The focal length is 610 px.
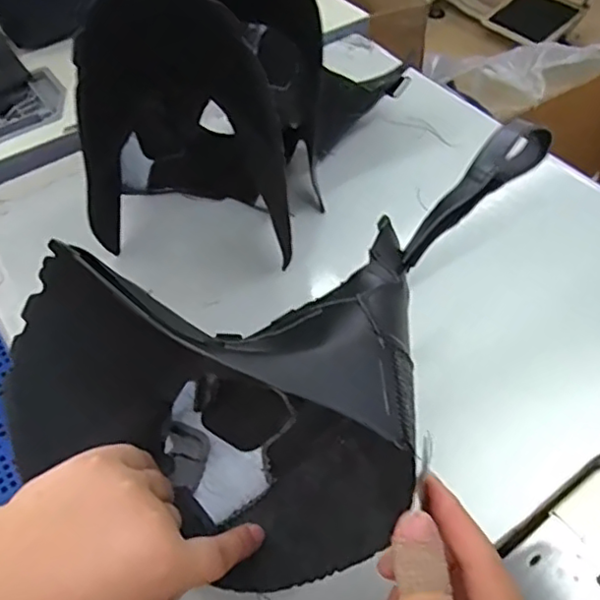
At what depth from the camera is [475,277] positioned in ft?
1.692

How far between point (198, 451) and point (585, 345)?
0.298 m

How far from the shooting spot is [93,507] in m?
0.270

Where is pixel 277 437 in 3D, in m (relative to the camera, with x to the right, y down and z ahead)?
(-0.015, 0.090, 0.407)

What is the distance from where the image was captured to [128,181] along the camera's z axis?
0.545 meters

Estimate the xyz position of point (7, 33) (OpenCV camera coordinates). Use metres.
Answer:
(-0.346, -0.315, 0.696)

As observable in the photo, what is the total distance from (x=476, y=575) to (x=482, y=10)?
7.369 feet

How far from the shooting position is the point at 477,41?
2147 mm

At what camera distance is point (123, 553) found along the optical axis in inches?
10.30

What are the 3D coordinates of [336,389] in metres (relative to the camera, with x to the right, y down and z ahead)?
(0.017, 0.041, 0.285)

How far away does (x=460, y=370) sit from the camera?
0.458m

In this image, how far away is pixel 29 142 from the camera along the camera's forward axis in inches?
23.61

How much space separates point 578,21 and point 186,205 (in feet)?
6.307

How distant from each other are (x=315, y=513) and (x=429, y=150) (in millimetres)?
413

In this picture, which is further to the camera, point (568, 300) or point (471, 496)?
point (568, 300)

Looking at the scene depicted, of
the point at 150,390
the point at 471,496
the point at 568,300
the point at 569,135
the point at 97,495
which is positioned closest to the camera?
the point at 97,495

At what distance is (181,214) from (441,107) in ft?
0.980

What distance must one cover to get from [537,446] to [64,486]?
0.305 metres

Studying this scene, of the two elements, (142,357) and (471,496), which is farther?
(471,496)

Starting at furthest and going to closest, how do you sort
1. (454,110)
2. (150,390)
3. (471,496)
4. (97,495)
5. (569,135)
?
(569,135) → (454,110) → (471,496) → (150,390) → (97,495)

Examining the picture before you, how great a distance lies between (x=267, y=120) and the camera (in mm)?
395

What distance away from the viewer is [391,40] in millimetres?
1148

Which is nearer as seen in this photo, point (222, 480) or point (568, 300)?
point (222, 480)
